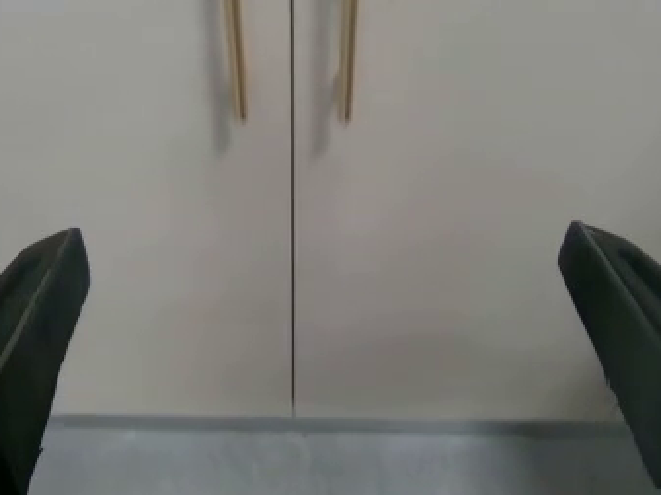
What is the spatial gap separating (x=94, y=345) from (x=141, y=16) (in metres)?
0.394

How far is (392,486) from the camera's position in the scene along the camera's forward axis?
0.871m

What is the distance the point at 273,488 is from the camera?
85.9 cm

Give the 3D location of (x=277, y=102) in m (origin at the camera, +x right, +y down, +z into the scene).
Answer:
(-0.045, -0.119, 0.527)

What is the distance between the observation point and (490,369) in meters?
0.772

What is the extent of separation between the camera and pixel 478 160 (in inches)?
22.63

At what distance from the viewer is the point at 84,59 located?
0.491 metres

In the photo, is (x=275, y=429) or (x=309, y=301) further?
(x=275, y=429)

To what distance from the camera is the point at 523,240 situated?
25.18 inches

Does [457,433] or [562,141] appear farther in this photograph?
[457,433]

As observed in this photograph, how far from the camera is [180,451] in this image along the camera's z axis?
0.889 m

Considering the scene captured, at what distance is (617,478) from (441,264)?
0.481 meters

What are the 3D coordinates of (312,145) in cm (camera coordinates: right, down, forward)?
(-1.7, -8.8, 55.4)

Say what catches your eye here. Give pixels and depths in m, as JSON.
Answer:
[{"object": "cabinet doors", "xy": [478, 211], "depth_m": 0.613}]

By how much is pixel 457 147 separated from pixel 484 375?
0.333m

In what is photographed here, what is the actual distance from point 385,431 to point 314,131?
54.2 cm

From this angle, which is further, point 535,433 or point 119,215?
point 535,433

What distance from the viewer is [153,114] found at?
0.525 meters
